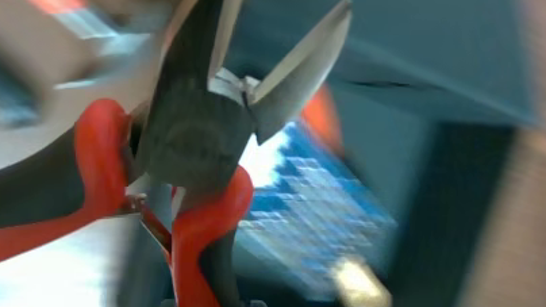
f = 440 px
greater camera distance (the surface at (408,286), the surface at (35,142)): the surface at (408,286)
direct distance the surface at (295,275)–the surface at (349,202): 5.8 cm
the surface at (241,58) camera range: 25.4 cm
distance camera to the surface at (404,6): 24.3 cm
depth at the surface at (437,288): 29.2 cm
